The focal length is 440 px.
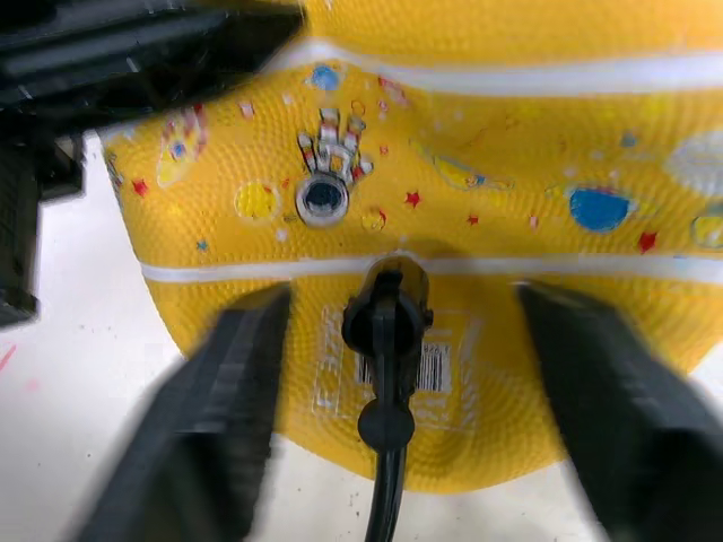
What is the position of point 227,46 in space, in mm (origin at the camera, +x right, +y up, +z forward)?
(-32, 53, 105)

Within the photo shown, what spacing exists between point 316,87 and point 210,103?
2.9cm

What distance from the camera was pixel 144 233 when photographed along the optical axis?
0.12 metres

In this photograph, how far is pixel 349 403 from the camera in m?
0.12

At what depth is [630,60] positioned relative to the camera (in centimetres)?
7.5

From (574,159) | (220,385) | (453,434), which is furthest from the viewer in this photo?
(453,434)

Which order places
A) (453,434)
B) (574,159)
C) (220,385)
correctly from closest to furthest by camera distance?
1. (220,385)
2. (574,159)
3. (453,434)

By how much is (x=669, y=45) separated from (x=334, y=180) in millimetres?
79

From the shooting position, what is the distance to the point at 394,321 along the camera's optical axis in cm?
9.3

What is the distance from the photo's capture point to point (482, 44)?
0.09 meters

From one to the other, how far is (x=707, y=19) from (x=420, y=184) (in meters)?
0.06

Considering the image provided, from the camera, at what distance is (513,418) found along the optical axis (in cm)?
10.4

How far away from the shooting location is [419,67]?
0.10 metres

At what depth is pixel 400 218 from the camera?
0.12m

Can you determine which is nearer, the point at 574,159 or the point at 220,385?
the point at 220,385

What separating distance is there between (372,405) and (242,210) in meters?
0.07

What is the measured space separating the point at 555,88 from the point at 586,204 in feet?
0.08

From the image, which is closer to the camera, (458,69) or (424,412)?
(458,69)

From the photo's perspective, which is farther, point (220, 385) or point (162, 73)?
point (162, 73)

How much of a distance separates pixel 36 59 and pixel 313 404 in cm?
10.2

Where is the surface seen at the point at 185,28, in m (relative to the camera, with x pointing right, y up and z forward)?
(-0.039, 0.053, 0.097)

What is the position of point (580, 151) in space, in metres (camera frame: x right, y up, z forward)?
(0.044, 0.024, 0.088)

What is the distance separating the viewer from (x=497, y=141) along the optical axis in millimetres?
97
